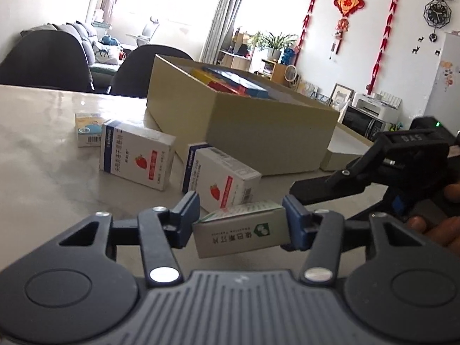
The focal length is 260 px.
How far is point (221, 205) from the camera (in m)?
0.252
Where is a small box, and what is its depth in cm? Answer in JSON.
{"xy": [136, 153], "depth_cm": 26.5}
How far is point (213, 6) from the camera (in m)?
4.496
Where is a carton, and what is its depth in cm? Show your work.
Pixel: (254, 225)
Edges: (194, 236), (286, 220)
Size in the image = √((286 − 194)² + (236 − 220)²) = 93 px
Actual size ≈ 4.9 cm
Distance from the camera = focal length × actual size ÷ size in the image = 260 × 4.9 ÷ 93 = 13.7 cm
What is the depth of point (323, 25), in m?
3.081
